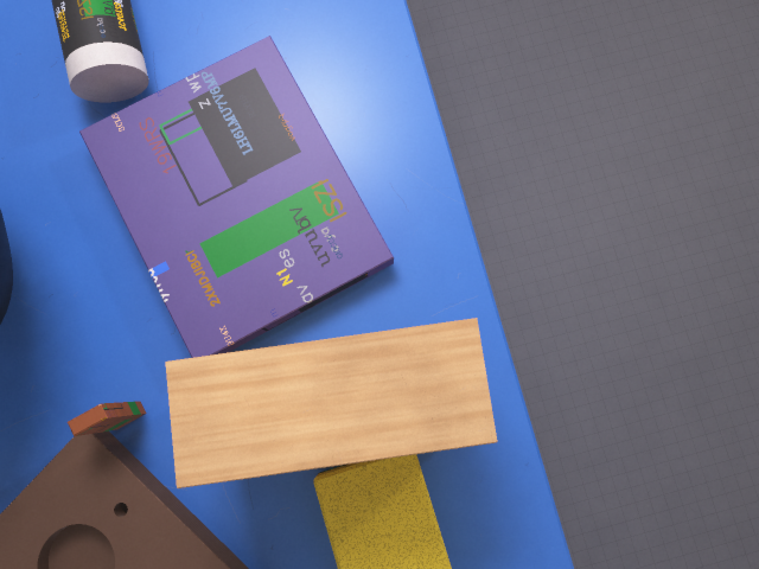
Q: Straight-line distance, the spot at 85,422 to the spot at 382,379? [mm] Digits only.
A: 173
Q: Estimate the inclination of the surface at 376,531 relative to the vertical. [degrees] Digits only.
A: 90
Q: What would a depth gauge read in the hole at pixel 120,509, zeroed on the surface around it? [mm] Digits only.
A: 12
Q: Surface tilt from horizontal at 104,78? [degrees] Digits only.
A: 90
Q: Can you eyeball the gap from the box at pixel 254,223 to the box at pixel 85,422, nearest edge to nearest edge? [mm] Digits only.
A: 46
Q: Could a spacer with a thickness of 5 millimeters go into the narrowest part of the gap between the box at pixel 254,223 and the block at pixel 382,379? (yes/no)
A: Yes.
